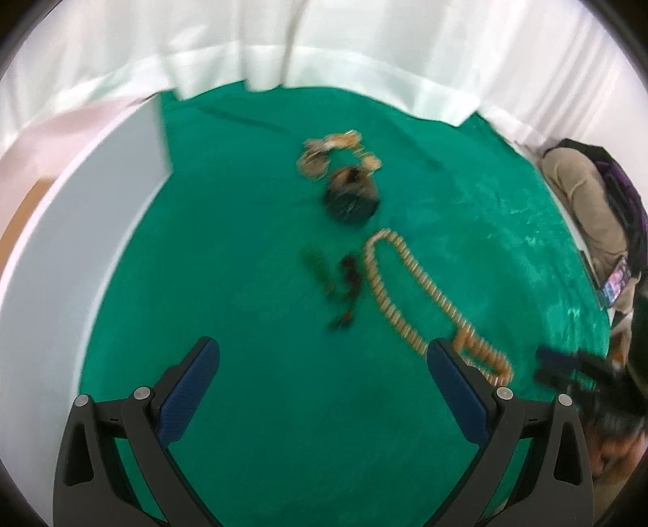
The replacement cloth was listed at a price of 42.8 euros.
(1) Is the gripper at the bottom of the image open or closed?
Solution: The gripper is open.
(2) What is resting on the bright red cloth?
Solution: The cloth is green, not red.
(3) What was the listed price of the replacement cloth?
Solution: 42.8 euros
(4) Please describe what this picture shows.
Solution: A two-fingered gripper is held above a green cloth on which lie a beaded or braided tan loop and several small dark and tan objects, with white curtains behind and a person partly visible at the right.
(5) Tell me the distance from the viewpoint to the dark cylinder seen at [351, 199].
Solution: Roughly 21.7 cm.
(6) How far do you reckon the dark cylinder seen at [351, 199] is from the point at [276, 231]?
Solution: Straight line: 7.2 cm.
